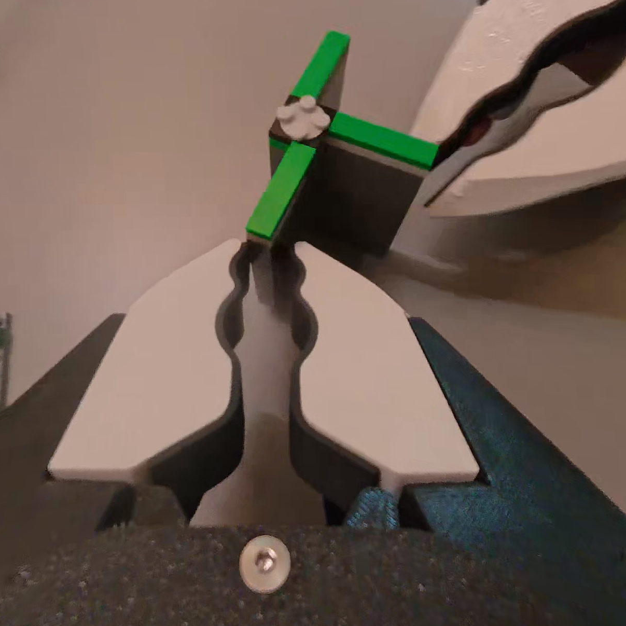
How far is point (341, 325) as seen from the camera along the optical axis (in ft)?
0.306

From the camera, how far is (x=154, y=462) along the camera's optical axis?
6.4 centimetres

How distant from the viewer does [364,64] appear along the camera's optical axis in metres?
0.216

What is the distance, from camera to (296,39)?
22.1 cm

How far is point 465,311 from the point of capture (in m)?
0.180

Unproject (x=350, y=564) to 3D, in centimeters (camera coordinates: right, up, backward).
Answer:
(0.4, -2.9, -5.3)

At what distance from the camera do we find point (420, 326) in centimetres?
9.6

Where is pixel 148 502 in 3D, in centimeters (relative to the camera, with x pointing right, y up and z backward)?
(-2.3, -2.6, -5.8)

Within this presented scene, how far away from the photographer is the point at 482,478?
0.225ft

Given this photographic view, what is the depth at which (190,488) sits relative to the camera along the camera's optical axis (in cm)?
7.1

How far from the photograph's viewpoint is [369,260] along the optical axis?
18.6 cm

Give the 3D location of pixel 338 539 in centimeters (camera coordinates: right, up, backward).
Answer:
(0.3, -2.7, -5.5)
